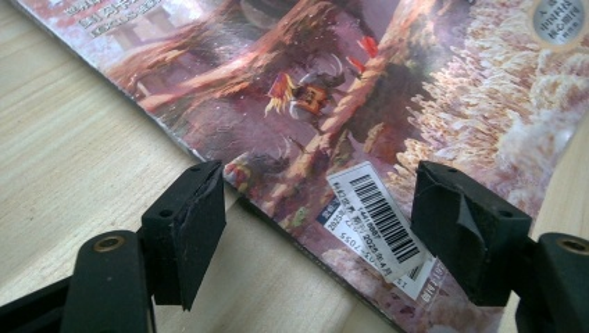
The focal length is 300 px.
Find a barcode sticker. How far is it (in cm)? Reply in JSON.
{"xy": [379, 222], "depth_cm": 10.3}
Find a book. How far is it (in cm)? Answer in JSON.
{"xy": [310, 90], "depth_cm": 12.7}
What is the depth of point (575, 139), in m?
0.15
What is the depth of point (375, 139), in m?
0.12
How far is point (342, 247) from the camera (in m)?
0.10
